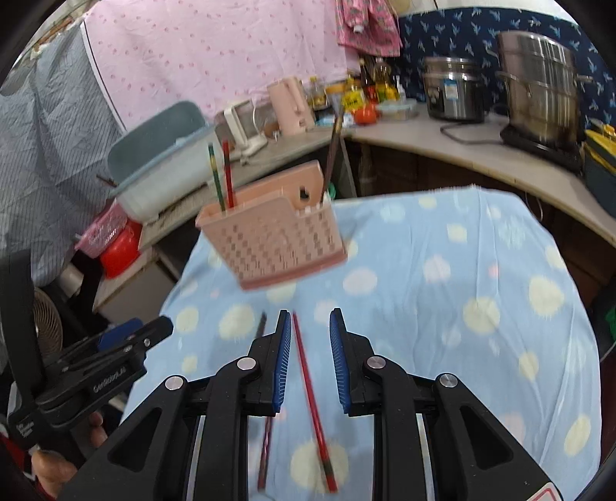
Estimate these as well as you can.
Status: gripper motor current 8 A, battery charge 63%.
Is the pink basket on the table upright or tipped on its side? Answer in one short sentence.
The pink basket is upright.

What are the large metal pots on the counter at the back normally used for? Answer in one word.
Cooking

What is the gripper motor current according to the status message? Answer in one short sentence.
The gripper motor current is 8 A.

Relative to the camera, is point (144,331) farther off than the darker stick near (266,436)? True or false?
false

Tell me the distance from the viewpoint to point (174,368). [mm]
Depth: 304 mm.

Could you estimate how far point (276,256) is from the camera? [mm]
I'd estimate 344 mm.

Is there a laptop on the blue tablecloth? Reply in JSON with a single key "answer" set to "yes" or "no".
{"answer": "no"}

